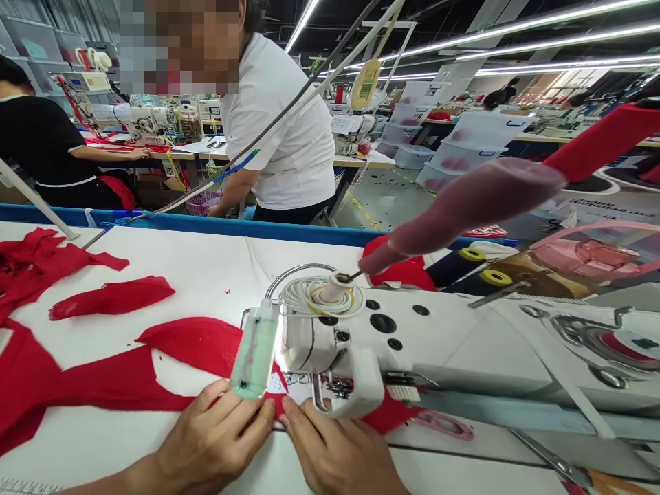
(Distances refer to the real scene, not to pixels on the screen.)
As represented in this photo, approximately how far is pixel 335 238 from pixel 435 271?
0.866 ft

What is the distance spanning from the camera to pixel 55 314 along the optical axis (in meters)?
0.200

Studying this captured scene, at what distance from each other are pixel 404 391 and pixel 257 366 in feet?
0.296

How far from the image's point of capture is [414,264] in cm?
48.8

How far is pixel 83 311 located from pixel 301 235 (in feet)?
1.816

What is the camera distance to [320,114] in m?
0.563

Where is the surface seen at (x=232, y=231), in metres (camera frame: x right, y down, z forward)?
(-0.293, -0.067, 0.624)

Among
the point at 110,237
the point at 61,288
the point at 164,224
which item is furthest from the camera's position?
the point at 164,224

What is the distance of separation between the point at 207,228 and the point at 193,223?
0.047 m

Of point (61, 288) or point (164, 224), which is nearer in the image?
point (61, 288)

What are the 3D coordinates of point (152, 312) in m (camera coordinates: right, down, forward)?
(-0.281, 0.144, 0.282)

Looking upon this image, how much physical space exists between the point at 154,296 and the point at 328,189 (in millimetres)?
650

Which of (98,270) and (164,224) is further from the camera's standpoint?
(164,224)

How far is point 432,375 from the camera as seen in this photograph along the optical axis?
16.4cm

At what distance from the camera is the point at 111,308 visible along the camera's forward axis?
0.798 feet

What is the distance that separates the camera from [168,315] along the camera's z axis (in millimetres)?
291

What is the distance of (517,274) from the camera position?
59.3cm

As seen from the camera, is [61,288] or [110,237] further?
[110,237]

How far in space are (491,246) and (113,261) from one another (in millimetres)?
873

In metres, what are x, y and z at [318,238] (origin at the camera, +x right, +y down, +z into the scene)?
(-0.036, -0.037, 0.685)

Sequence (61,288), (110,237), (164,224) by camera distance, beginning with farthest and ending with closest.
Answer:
1. (164,224)
2. (110,237)
3. (61,288)

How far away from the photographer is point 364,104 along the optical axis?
1364 mm

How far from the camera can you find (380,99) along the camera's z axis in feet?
4.518
